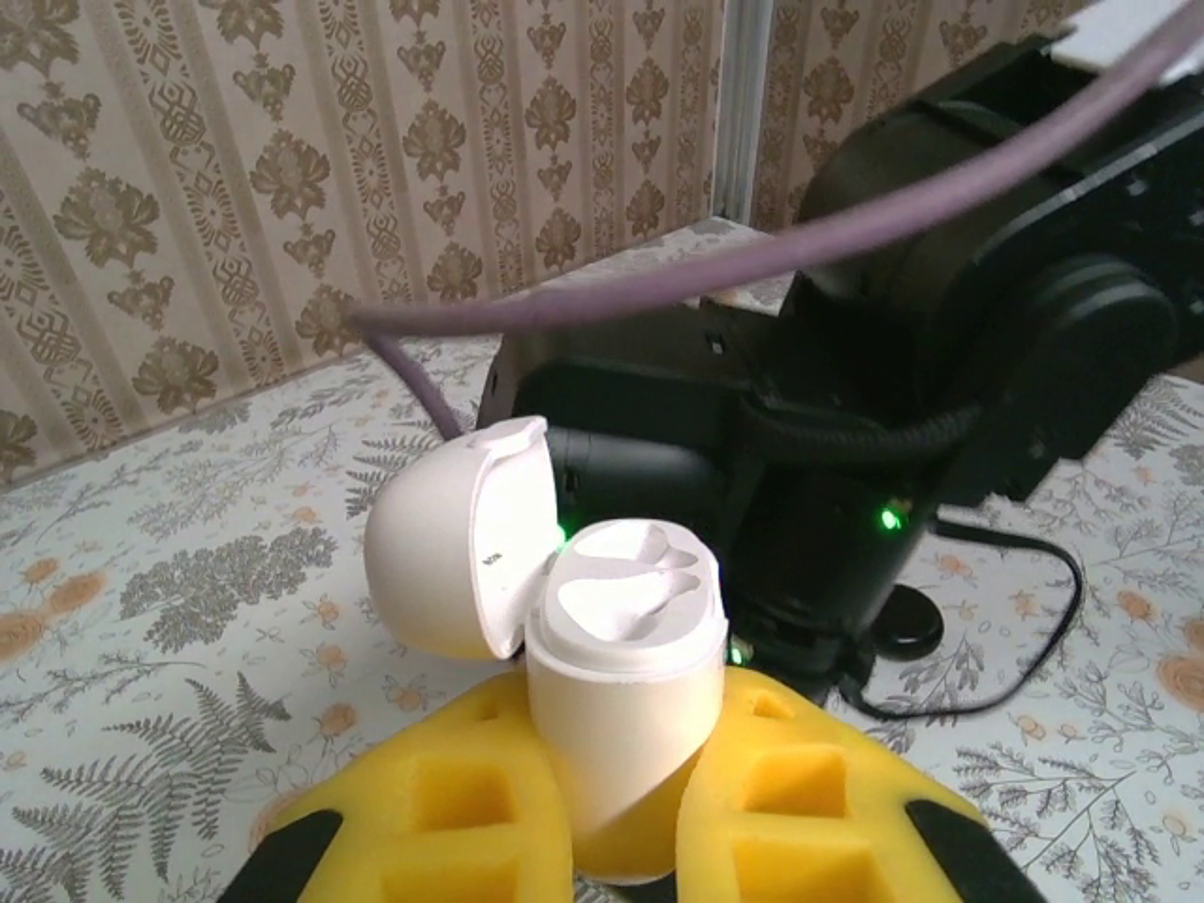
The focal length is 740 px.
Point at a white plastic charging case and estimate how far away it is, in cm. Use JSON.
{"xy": [471, 569], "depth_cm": 6.7}
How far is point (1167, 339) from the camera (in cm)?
14.0
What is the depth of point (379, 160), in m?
0.664
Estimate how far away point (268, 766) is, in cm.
36.9
